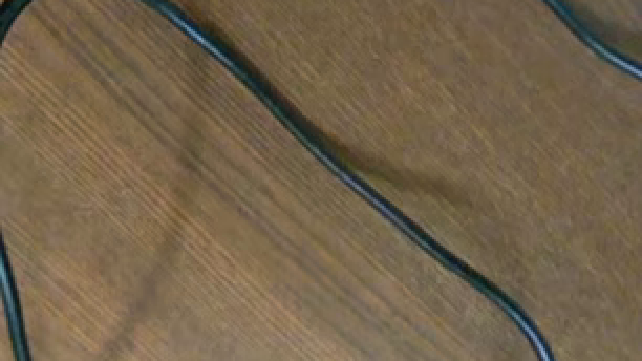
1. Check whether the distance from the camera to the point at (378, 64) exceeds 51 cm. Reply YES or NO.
NO
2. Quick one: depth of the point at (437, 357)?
About 28.5 cm
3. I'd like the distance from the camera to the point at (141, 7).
About 25.7 cm
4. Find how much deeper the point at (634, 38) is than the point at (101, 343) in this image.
About 5.7 cm
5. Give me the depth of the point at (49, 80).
About 24.8 cm
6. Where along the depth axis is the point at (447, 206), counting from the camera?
About 28.7 cm
